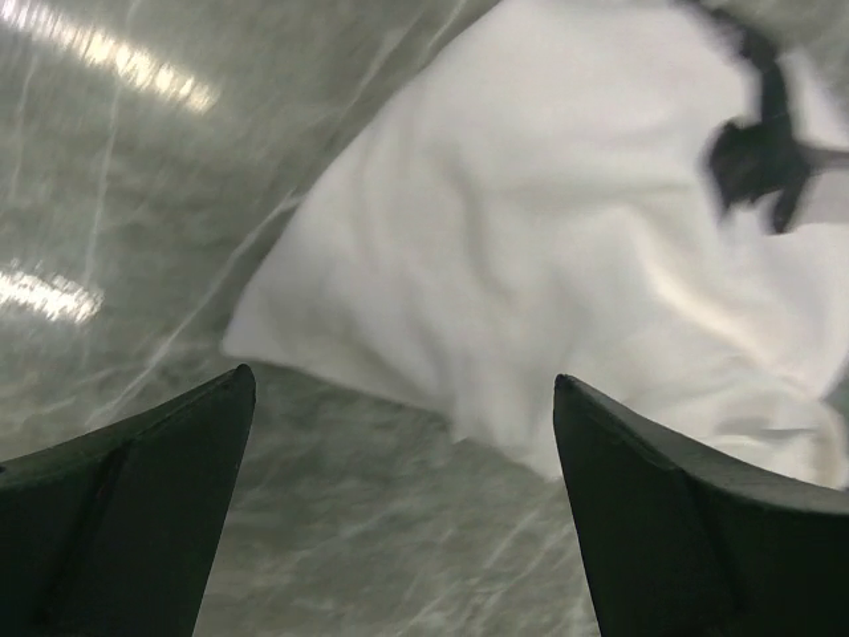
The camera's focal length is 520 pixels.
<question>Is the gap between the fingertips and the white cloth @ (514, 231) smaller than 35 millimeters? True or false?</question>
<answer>False.</answer>
